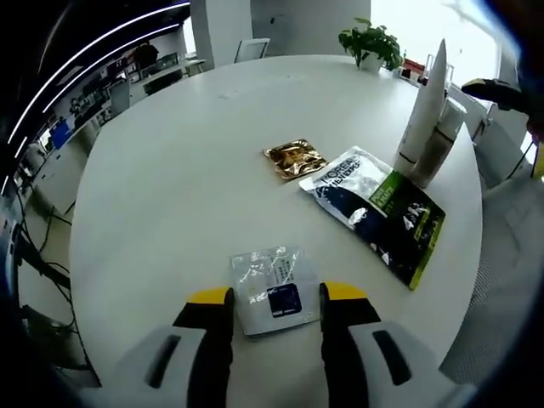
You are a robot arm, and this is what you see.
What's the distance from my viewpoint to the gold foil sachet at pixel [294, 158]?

Approximately 8.4 inches

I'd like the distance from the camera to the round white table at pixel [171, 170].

Approximately 8.5 inches

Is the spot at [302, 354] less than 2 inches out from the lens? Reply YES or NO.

NO

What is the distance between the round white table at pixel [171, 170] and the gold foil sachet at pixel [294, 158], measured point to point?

Approximately 6.6 inches

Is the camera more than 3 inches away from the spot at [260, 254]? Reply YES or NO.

YES

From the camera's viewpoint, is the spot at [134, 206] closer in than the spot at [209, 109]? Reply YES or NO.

YES

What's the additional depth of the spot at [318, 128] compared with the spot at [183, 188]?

Approximately 2.4 inches

